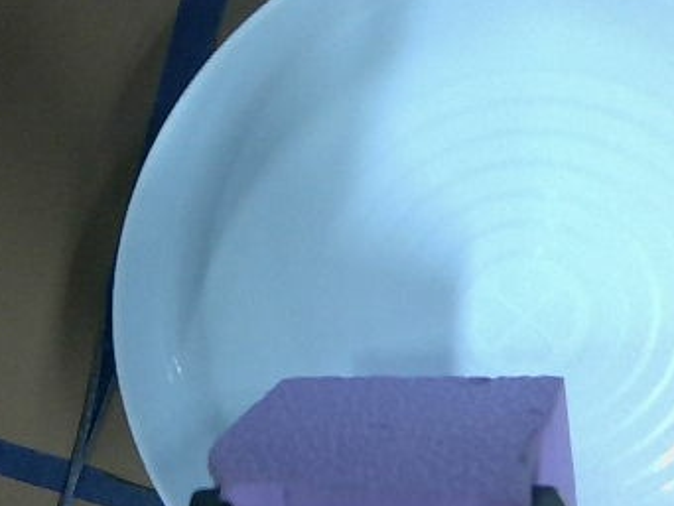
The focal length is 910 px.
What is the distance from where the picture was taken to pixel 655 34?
0.216m

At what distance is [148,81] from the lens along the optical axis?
232 mm

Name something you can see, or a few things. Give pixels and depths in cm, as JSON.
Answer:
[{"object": "pale blue plate", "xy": [537, 231], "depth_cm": 23.0}]

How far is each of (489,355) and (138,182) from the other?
9.9 centimetres

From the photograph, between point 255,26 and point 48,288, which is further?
point 48,288

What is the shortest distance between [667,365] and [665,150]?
5.6 centimetres

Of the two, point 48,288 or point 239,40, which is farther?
point 48,288

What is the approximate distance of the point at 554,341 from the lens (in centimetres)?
23.6

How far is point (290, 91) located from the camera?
0.219 metres

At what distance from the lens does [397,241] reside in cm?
23.2

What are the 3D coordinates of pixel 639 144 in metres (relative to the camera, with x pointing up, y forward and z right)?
(0.027, 0.224, 0.074)

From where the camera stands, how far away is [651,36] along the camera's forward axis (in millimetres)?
216

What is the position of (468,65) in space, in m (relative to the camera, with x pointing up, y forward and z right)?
(0.045, 0.220, 0.032)

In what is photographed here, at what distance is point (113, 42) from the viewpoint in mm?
229

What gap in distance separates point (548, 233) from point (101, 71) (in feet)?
0.397

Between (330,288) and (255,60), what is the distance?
62mm

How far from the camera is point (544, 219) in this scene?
0.229m
